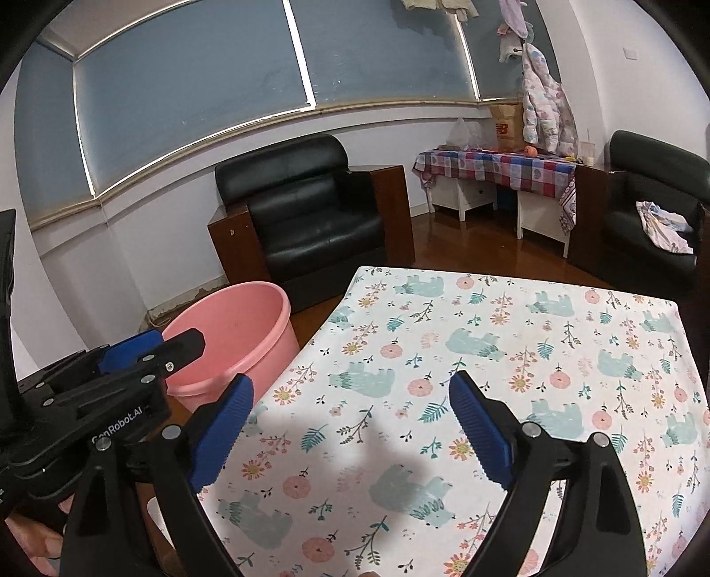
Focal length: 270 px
**Tell me the distance between the camera and pixel (329,164). Report lengths in m. Roughly is fine.**
about 1.5 m

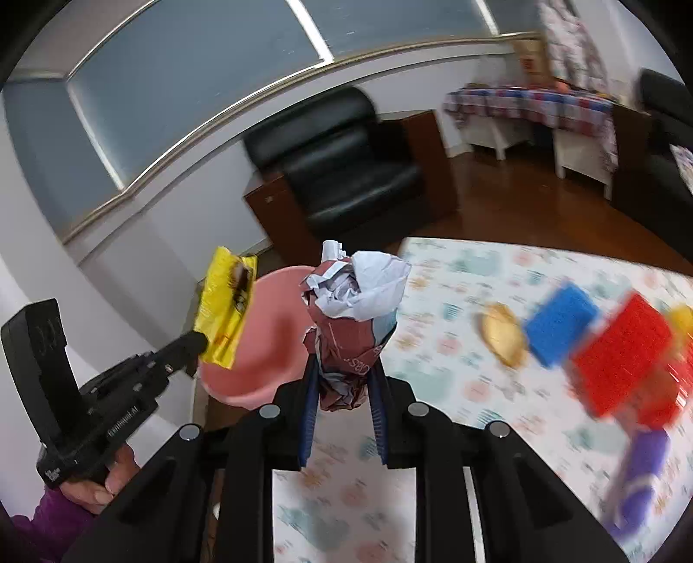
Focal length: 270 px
**Tell me the distance between the camera and pixel (163,189). Report lengths in m. Roughly is fine.**
about 1.4 m

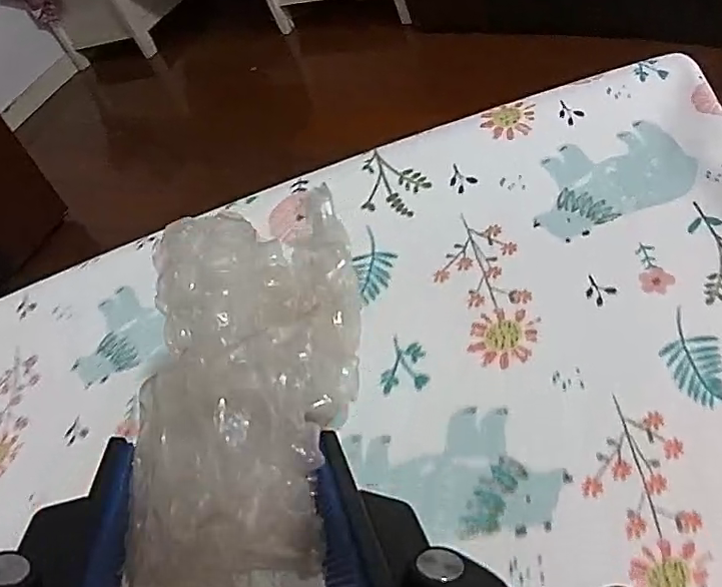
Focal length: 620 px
**Tell me the distance between the camera and pixel (38,345). Report lengths in m. Roughly is fine.**
about 0.2 m

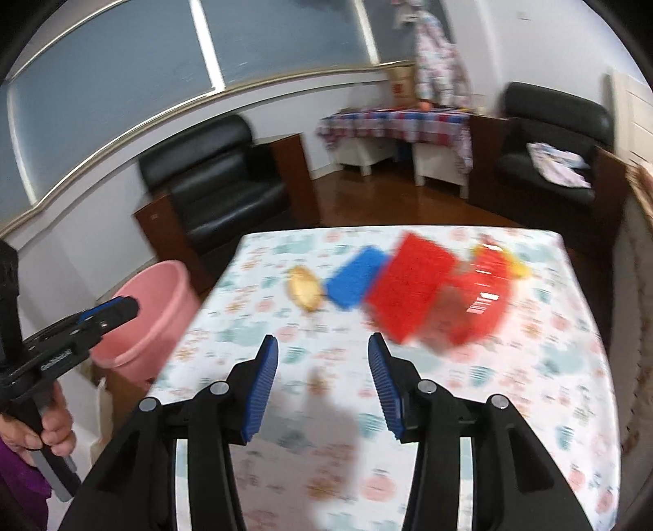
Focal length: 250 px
**Tell me the distance between the camera and pixel (489,198). Report lengths in m. Roughly is fine.**
about 1.1 m

